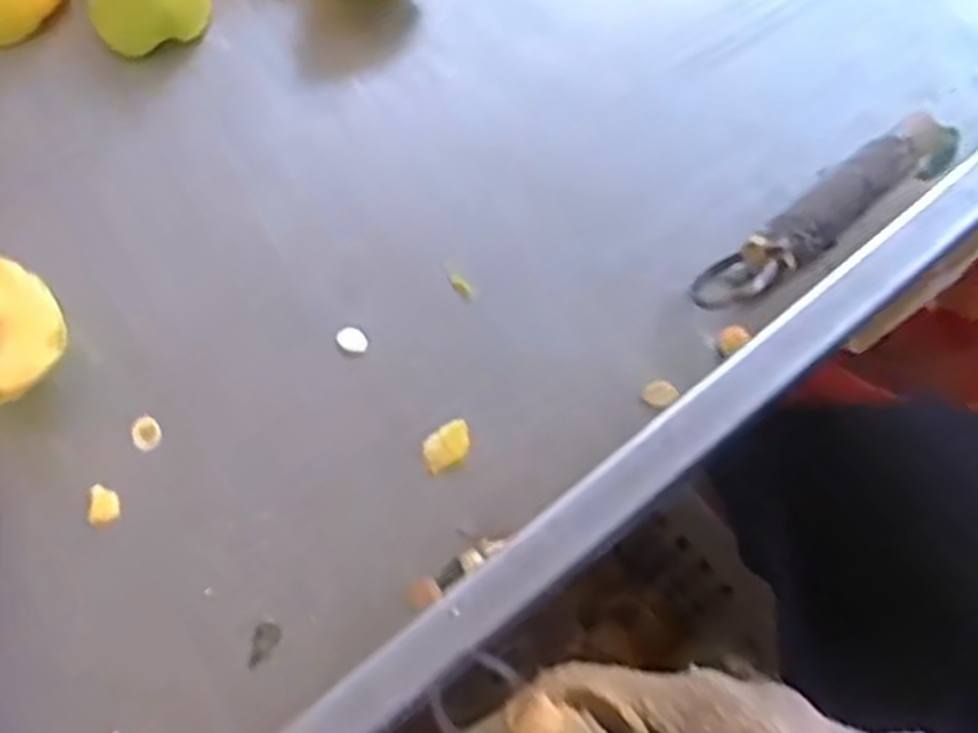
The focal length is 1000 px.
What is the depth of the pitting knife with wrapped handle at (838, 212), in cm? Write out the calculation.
Edges: (697, 305), (947, 127)
Actual size ≈ 14.0 cm
Apparent size = √((947 - 697)² + (305 - 127)²) = 307 px
Distance from the camera = focal length × actual size / apparent size = 1000 × 14.0 / 307 = 45.6 cm
